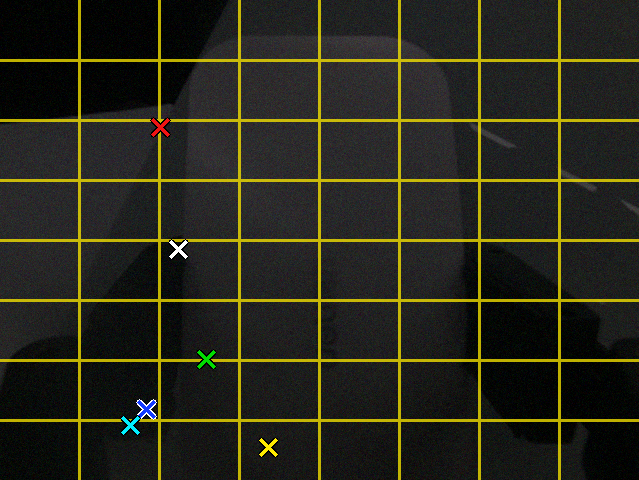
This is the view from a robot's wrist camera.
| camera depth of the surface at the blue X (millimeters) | 68 |
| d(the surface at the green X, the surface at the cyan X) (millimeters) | 19 |
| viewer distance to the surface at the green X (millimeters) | 83 |
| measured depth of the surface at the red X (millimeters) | 494 |
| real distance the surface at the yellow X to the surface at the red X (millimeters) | 481 |
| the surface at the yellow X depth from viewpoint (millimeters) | 82 |
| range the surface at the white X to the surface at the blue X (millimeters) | 33 |
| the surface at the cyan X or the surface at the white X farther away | surface at the white X |
